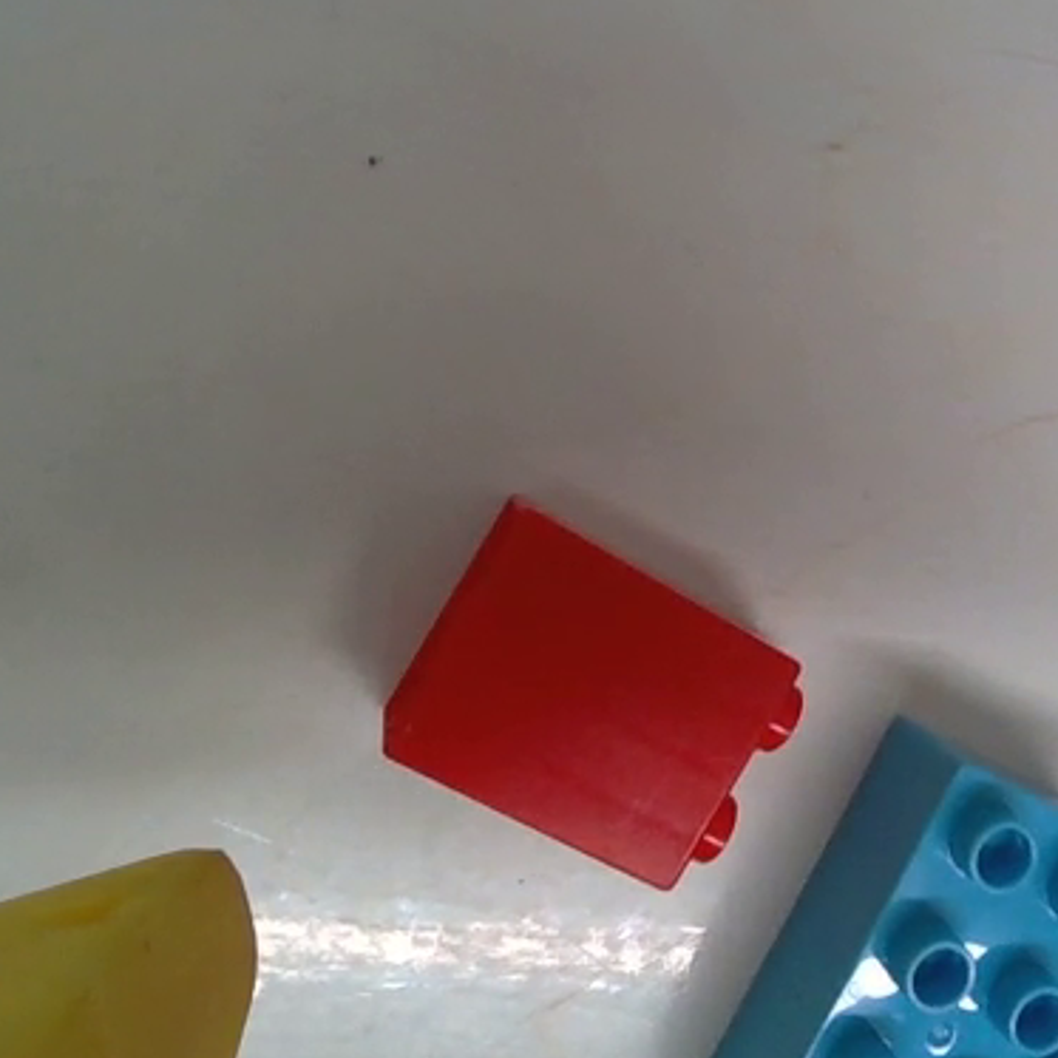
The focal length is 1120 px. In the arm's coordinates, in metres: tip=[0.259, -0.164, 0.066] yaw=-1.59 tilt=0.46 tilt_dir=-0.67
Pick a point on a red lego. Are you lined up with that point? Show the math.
Red lego: pixel (574, 693)
Spot straight below the gripper: (604, 775)
Error right in the image: about -0.003 m
Error up in the image: about 0.010 m
Image right, in the arm's axes = (cos(yaw), sin(yaw)) = (cos(-1.59), sin(-1.59)) = (-0.019, -1.000)
Image up, in the arm's axes = (-sin(yaw), cos(yaw)) = (1.000, -0.019)
Move = error right * image right + error up * image up = -0.003 * (-0.019, -1.000) + 0.010 * (1.000, -0.019) = (0.010, 0.003) m
Target = tip + move = (0.259, -0.164) + (0.010, 0.003) = (0.269, -0.161) m
Distance to move = sqrt(0.010^2 + 0.003^2) = 0.010 m
Lined up (within 0.02 m)? 0.010 < 0.02, so yes
